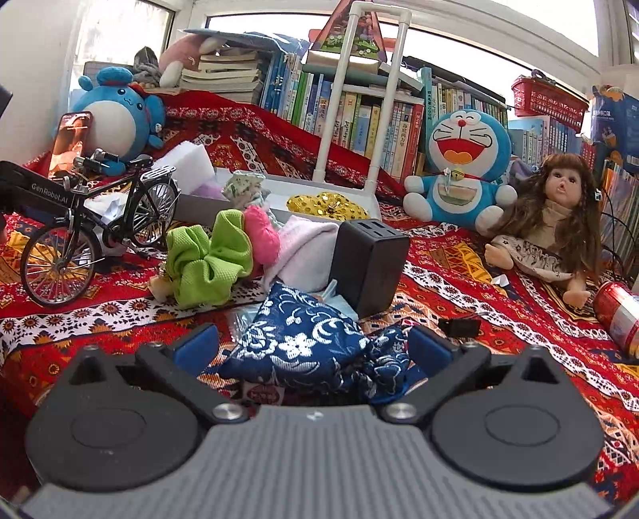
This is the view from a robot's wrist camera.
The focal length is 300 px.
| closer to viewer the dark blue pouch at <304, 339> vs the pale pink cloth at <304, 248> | the dark blue pouch |
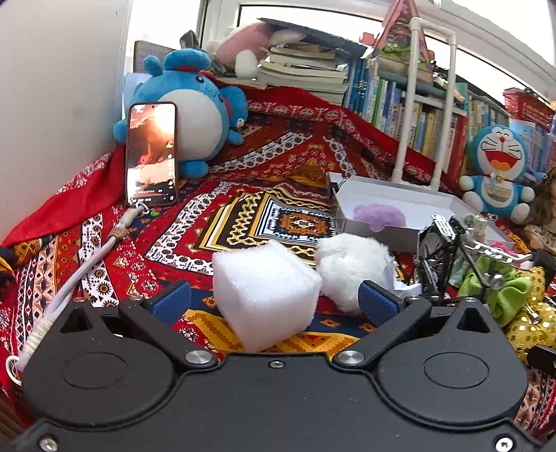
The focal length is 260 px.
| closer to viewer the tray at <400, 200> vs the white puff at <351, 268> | the white puff |
